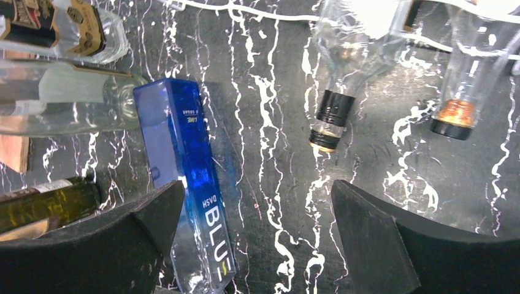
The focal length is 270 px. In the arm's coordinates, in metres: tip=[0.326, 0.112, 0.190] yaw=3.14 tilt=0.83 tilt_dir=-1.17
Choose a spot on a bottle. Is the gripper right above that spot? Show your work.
Bottle: at (62, 29)
Where the gripper would land: (316, 148)
Offset right in the picture ≈ -0.274 m
Offset up in the picture ≈ 0.140 m
Picture right, in the arm's axes = (cos(yaw), sin(yaw)) = (cos(3.14), sin(3.14)) = (-1.000, 0.002)
Picture up, in the arm's axes = (-sin(yaw), cos(yaw)) = (-0.002, -1.000)
Move = offset right × picture right + offset up × picture up = -0.274 × (-1.000, 0.002) + 0.140 × (-0.002, -1.000) = (0.274, -0.141) m
Goal = tip + move = (0.326, 0.112) + (0.274, -0.141) = (0.600, -0.029) m
Distance to move = √(0.274² + (-0.141)²) = 0.308 m
Lined up (within 0.02 m)? 0.308 ≥ 0.02, so no
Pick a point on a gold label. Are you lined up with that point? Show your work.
Gold label: at (81, 12)
Where the gripper would land: (316, 148)
Offset right in the picture ≈ -0.279 m
Offset up in the picture ≈ 0.169 m
Picture right, in the arm's axes = (cos(yaw), sin(yaw)) = (cos(3.14), sin(3.14)) = (-1.000, 0.002)
Picture up, in the arm's axes = (-sin(yaw), cos(yaw)) = (-0.002, -1.000)
Move = offset right × picture right + offset up × picture up = -0.279 × (-1.000, 0.002) + 0.169 × (-0.002, -1.000) = (0.279, -0.170) m
Goal = tip + move = (0.326, 0.112) + (0.279, -0.170) = (0.605, -0.058) m
Distance to move = √(0.279² + (-0.170)²) = 0.327 m
Lined up (within 0.02 m)? 0.327 ≥ 0.02, so no
